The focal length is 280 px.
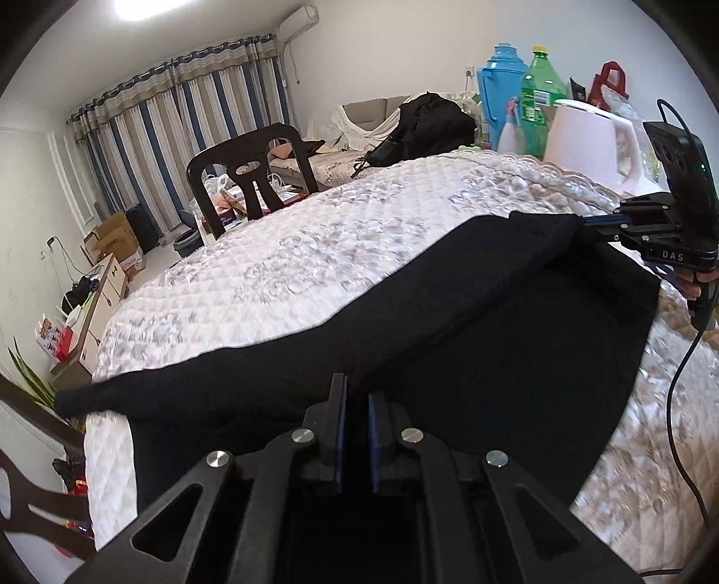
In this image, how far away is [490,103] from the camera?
19.88 inches

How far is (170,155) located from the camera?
2734 mm

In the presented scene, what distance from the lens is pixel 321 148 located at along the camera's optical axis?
9.011 feet

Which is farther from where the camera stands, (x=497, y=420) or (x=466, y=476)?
(x=497, y=420)

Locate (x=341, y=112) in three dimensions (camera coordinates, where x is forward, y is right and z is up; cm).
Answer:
(245.5, -13.4, 212.9)

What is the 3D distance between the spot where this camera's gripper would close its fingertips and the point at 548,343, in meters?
0.13

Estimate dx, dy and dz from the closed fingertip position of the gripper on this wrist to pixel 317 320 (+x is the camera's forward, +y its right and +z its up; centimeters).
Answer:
(13.2, -3.5, 2.3)

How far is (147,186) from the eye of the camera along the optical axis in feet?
8.94

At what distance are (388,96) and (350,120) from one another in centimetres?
53.0

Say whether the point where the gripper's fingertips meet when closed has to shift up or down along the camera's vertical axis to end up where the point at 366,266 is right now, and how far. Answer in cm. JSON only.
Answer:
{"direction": "up", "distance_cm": 8.4}

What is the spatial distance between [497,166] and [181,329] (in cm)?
56.8

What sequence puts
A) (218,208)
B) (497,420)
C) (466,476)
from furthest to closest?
(218,208), (497,420), (466,476)

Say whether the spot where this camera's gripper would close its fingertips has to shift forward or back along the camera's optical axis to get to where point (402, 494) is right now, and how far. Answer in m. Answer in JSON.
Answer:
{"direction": "back", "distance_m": 0.069}

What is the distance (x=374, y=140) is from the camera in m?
2.20

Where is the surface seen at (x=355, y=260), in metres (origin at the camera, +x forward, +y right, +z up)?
(0.327, 0.002, 0.057)

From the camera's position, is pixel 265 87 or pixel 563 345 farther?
pixel 265 87

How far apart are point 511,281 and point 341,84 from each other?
3.38 meters

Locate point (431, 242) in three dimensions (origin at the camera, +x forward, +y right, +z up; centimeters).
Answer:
(33.1, 9.7, 8.3)

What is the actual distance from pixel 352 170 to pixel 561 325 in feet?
6.71

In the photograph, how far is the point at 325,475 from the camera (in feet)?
0.21

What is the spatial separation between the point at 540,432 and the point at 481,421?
3.4 centimetres

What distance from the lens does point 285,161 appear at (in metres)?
2.78

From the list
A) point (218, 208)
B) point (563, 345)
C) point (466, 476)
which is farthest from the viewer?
point (218, 208)

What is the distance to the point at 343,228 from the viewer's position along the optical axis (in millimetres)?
399

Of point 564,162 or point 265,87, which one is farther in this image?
point 265,87

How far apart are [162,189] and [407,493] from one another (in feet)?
13.94

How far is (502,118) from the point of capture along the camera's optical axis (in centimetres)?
51.3
